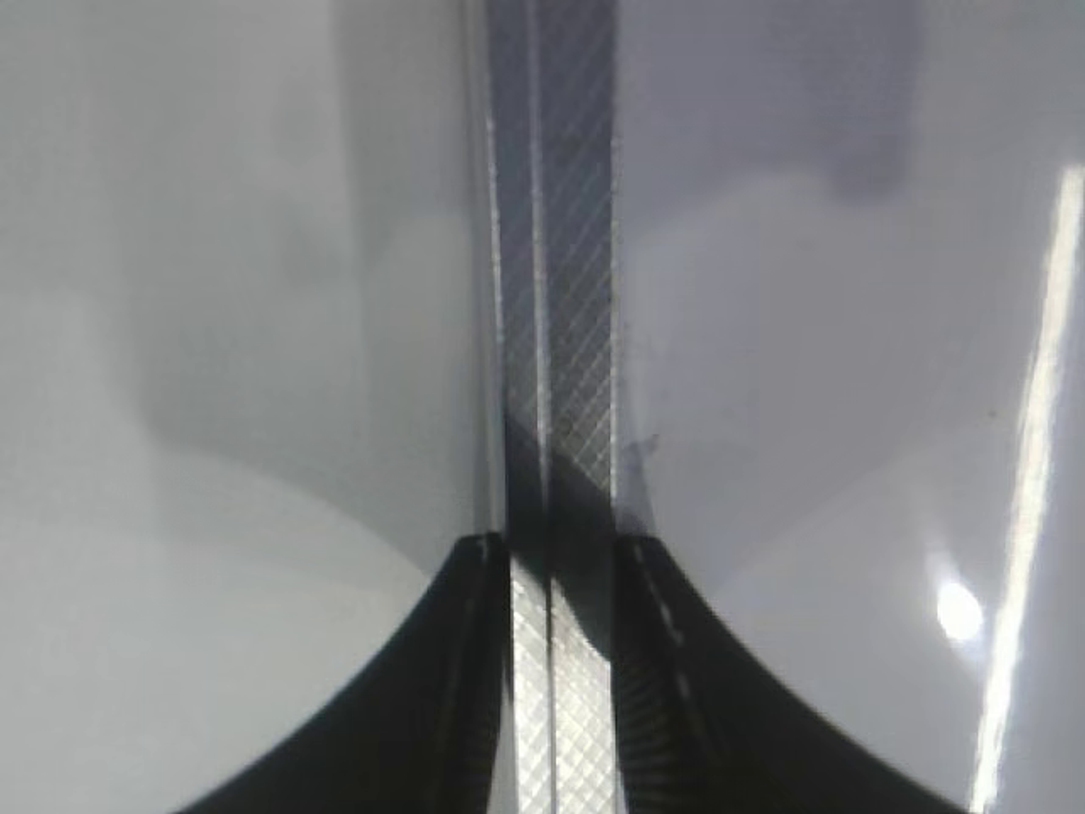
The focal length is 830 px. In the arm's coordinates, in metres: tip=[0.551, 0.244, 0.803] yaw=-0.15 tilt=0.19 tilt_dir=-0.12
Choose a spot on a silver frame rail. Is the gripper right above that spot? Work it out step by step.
Silver frame rail: pixel (560, 340)
Spot straight below the gripper: (549, 572)
Gap right in the picture: about 0.003 m
Gap up in the picture: about 0.037 m
Picture right, in the arm's axes = (cos(yaw), sin(yaw)) = (cos(-0.15), sin(-0.15)) = (0.989, -0.149)
Picture up, in the arm's axes = (-sin(yaw), cos(yaw)) = (0.149, 0.989)
Move = gap right * picture right + gap up * picture up = 0.003 * (0.989, -0.149) + 0.037 * (0.149, 0.989) = (0.008, 0.036) m
Goal = tip + move = (0.551, 0.244) + (0.008, 0.036) = (0.559, 0.280) m
Distance to move = sqrt(0.008^2 + 0.036^2) = 0.037 m
Lined up (within 0.02 m)? 0.037 >= 0.02, so no
